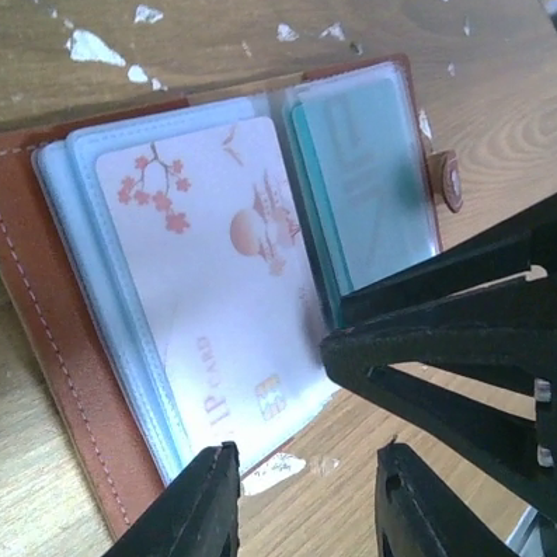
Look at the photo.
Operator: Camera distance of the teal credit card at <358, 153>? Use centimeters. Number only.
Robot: 18.0
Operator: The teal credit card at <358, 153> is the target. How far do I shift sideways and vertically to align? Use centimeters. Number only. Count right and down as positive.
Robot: (1.7, -3.2)
